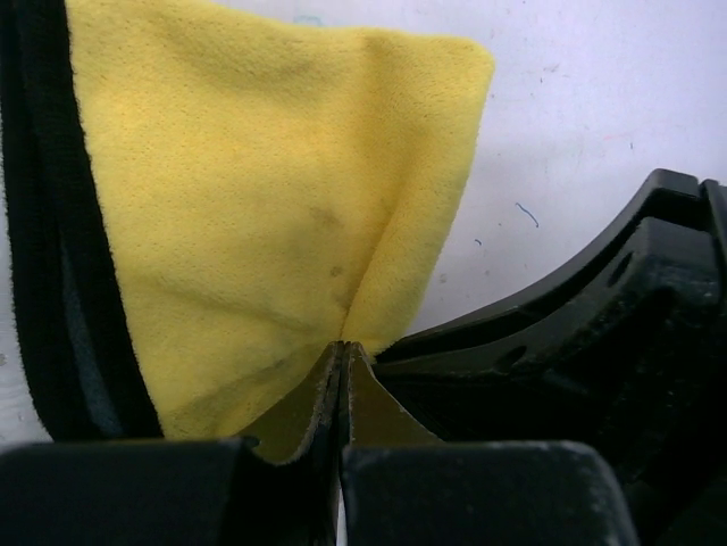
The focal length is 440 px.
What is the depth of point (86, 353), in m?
0.12
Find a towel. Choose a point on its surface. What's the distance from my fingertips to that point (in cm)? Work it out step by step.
Where the fingertips would meet: at (346, 350), depth ≈ 14.8 cm
Towel: at (235, 182), depth ≈ 14.1 cm
Ahead = object depth - fingertip depth = 14.1 - 14.8 = -0.7 cm
Right of the fingertips ≈ -3.5 cm
Down from the fingertips ≈ -5.4 cm
Total distance = sqrt(ahead^2 + right^2 + down^2) = sqrt((-0.7)^2 + (-3.5)^2 + (-5.4)^2) = 6.5 cm
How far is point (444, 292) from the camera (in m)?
0.21
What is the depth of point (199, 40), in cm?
12.8
